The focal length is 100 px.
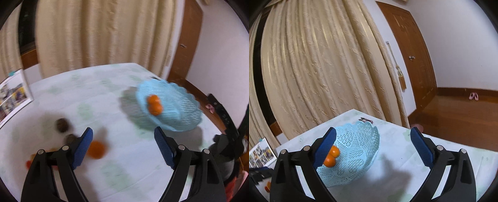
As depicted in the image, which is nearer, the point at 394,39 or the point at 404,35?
the point at 394,39

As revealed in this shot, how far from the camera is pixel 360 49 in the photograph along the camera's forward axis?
2.615ft

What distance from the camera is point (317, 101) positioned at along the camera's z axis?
0.709 m

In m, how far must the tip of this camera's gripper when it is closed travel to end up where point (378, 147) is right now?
0.053

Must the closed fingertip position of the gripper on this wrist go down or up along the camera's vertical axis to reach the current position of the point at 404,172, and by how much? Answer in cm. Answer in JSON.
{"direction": "down", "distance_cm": 9.4}

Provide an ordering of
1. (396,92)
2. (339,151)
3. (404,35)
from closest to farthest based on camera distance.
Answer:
(339,151) → (396,92) → (404,35)

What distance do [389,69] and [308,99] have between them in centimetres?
76.3

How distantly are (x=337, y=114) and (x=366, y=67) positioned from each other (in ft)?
1.583

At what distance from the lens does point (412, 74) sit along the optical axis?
4.475 ft

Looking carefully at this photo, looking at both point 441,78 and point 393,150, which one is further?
point 441,78

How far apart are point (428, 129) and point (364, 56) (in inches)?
48.17

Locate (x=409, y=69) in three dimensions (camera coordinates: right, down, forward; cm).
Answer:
(56.2, -50.5, 131.8)

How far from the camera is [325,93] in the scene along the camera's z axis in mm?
651

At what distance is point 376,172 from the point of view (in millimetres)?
156

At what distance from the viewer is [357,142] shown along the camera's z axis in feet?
0.863

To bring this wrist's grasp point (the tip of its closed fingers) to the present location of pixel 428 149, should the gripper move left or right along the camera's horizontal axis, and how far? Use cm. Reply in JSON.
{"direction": "right", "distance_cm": 4.7}

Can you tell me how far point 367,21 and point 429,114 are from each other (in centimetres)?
163.5

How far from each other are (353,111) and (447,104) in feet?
5.873

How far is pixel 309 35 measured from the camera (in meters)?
0.504

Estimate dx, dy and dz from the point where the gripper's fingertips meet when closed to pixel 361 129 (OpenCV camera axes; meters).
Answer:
(-0.033, 0.041, 0.138)

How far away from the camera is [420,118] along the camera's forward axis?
56.66 inches

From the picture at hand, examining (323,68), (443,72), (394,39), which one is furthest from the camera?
(443,72)

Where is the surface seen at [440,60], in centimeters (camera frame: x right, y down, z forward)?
(146.2, -90.5, 153.3)

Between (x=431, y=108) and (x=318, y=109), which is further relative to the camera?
(x=431, y=108)

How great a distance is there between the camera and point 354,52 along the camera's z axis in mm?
753

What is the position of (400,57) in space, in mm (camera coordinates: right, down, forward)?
(393, -627, 1203)

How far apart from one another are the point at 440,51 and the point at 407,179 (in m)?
2.253
